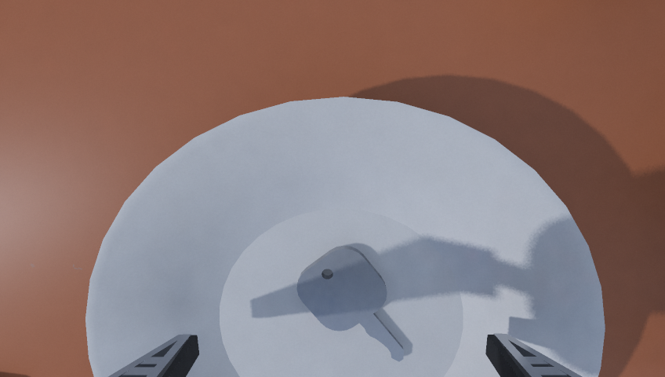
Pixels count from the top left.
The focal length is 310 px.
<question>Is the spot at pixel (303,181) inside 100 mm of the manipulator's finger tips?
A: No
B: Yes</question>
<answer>B</answer>
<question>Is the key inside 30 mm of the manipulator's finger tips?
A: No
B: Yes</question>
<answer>B</answer>
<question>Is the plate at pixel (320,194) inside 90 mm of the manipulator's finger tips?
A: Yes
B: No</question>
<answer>A</answer>
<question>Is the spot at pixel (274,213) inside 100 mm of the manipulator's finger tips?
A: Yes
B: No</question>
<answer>A</answer>
